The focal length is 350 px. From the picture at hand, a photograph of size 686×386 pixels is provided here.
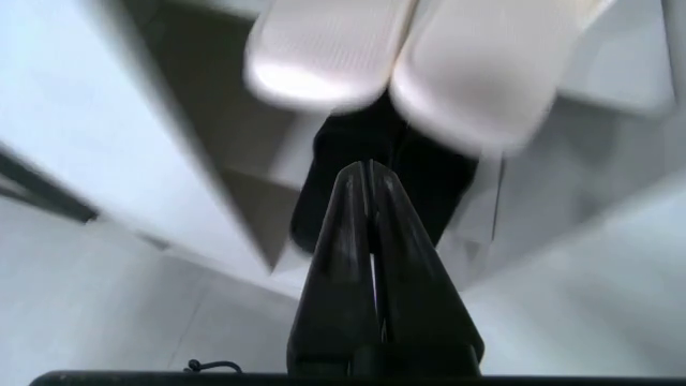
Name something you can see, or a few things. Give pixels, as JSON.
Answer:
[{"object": "white slippers", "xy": [430, 54]}, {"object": "black slippers", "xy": [440, 183]}]

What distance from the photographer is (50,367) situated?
0.671 m

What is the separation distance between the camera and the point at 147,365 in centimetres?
66.7
